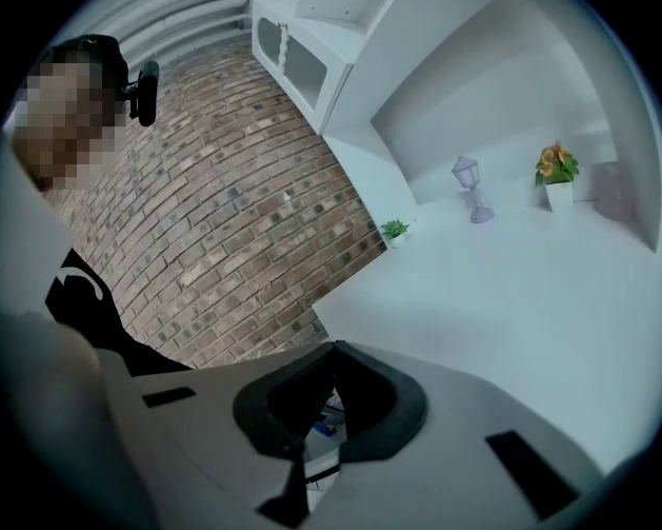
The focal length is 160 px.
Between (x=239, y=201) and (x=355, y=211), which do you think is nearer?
(x=239, y=201)

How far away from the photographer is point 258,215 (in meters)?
0.565

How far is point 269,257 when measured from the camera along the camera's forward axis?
0.590 meters

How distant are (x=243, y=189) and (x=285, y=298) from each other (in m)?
0.461

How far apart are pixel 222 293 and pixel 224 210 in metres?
0.316

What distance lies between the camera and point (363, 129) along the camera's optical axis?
1.713 feet

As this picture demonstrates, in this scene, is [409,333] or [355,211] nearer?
[409,333]

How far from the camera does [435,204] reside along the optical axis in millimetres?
537

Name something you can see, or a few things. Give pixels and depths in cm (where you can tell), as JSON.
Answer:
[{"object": "little green plant", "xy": [395, 231], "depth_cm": 52.2}, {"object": "small lamp", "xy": [468, 185], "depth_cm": 32.8}, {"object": "flower pot", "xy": [557, 174]}]

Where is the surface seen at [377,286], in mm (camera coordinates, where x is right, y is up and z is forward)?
(122, -56, 408)

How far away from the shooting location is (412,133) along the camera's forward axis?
45.8 centimetres

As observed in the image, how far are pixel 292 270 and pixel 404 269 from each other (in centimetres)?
41.2

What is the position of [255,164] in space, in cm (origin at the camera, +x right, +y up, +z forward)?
(-30.5, 39.9, 54.2)

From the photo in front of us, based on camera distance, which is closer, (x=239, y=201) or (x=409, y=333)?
(x=409, y=333)

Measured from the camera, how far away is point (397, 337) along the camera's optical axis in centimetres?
22.7

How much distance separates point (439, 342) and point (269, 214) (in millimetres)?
628

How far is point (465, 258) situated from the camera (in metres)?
0.279

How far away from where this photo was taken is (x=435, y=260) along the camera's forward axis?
34.6 cm
